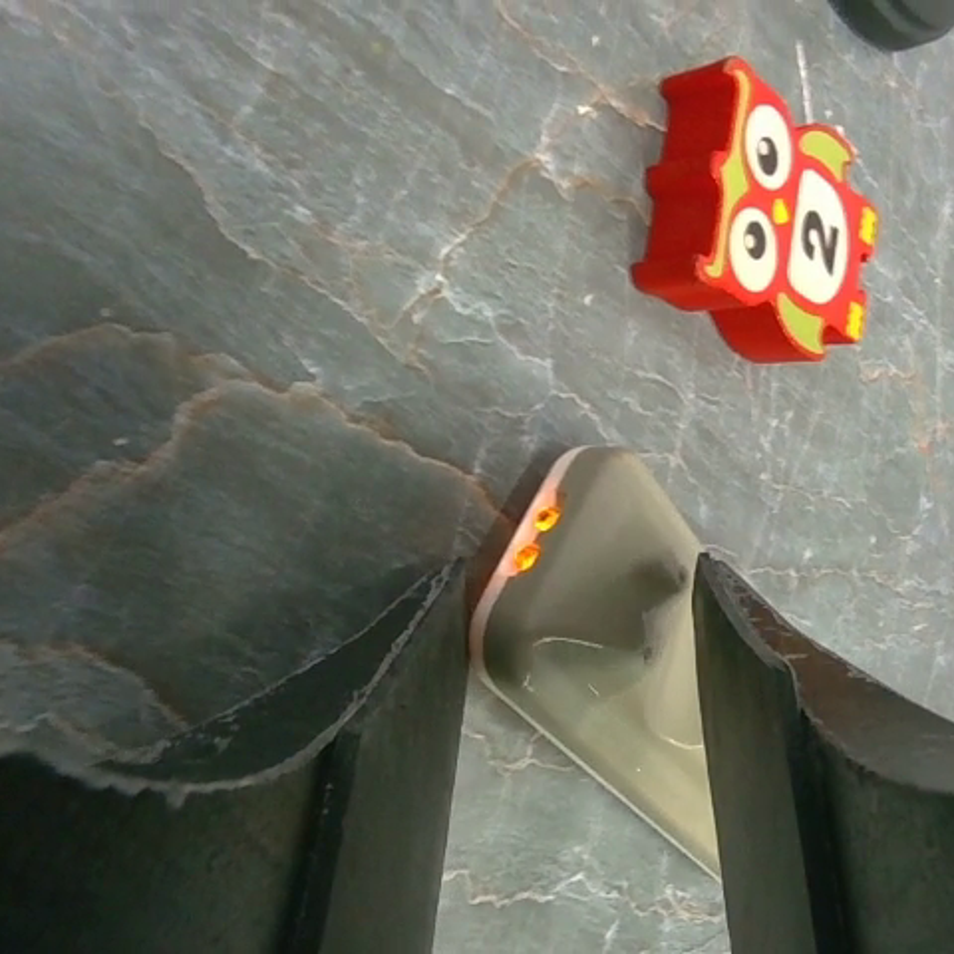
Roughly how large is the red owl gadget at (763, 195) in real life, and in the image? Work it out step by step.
Physical size ≈ 5.8 cm
Edges: (739, 355), (779, 96)
Size in pixels = √((779 - 739)² + (355 - 96)²) = 262 px
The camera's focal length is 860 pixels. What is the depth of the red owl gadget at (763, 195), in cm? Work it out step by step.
Distance from the camera = focal length · physical size / size in pixels = 860 · 5.8 / 262 = 19.0 cm
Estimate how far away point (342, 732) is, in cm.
8.0
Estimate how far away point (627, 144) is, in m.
0.18
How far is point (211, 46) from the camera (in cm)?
11.7
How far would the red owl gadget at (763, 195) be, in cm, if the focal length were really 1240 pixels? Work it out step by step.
Distance from the camera = focal length · physical size / size in pixels = 1240 · 5.8 / 262 = 27.5 cm
